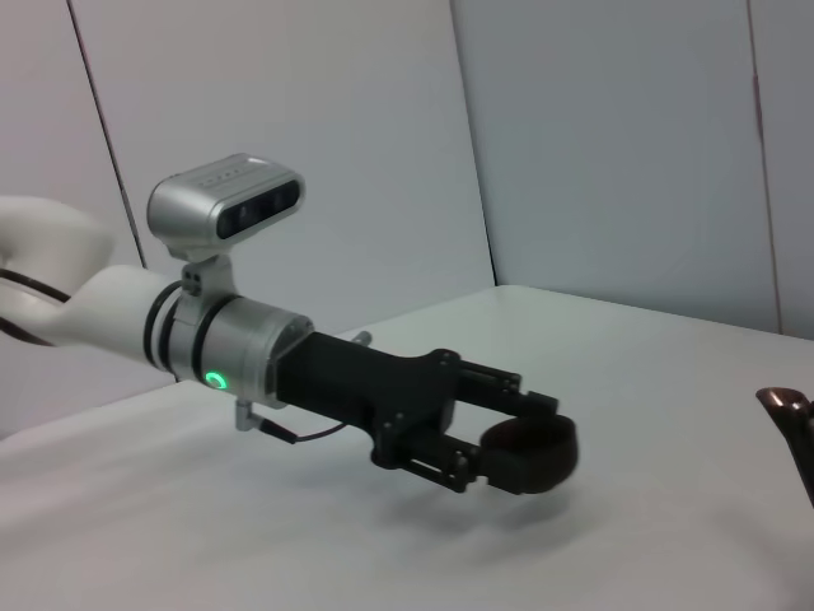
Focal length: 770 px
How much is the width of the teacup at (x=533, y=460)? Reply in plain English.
The teacup at (x=533, y=460) measures 5.3cm across.
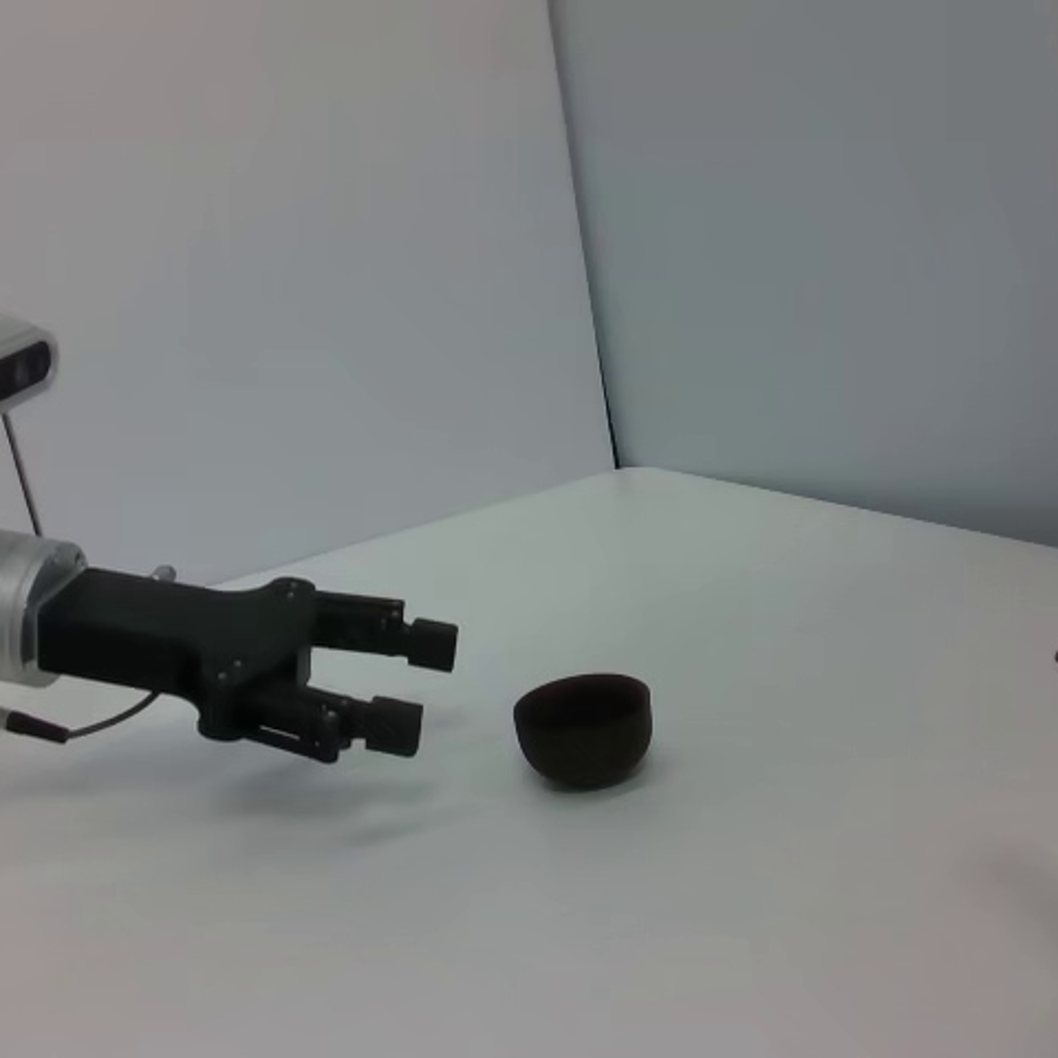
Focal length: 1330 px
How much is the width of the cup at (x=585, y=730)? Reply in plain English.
The cup at (x=585, y=730) measures 4.9cm across.
